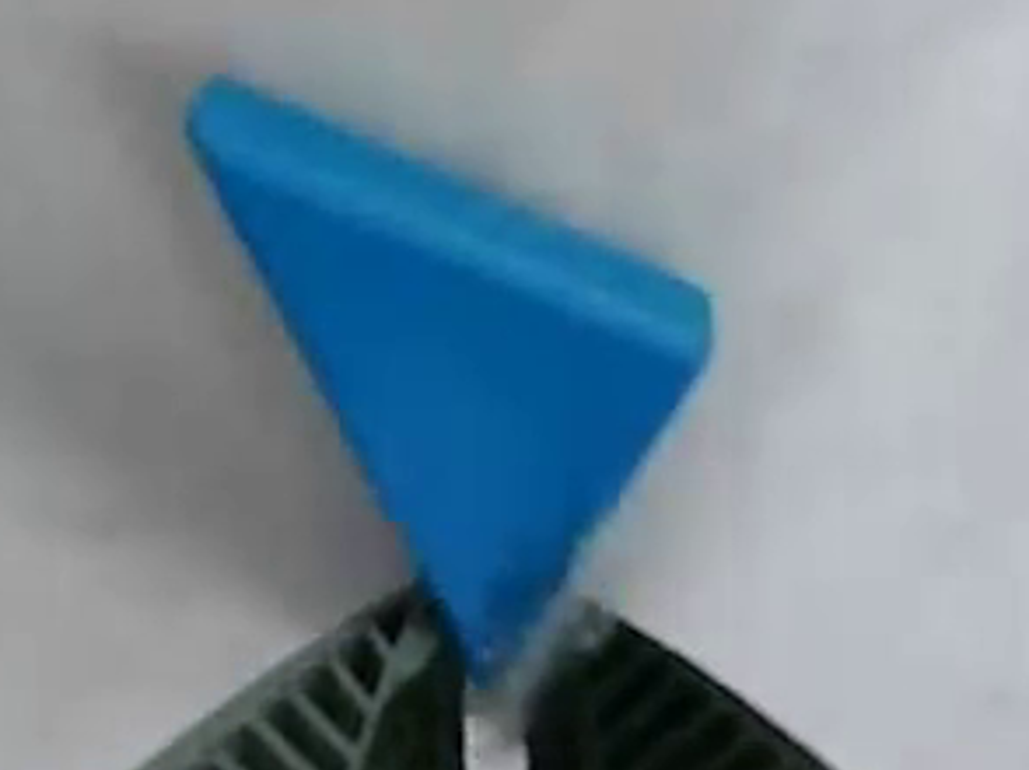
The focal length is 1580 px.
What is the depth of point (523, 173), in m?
0.101
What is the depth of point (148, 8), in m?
0.096
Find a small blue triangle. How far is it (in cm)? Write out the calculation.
Location: (498, 355)
Edge pixels: (326, 393), (600, 246)
Apparent size = √((600 - 326)² + (393 - 246)²) = 311 px
Real size ≈ 2.0 cm
Distance from the camera = focal length × real size / apparent size = 1580 × 2.0 / 311 = 10.2 cm
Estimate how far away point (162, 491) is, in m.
0.112
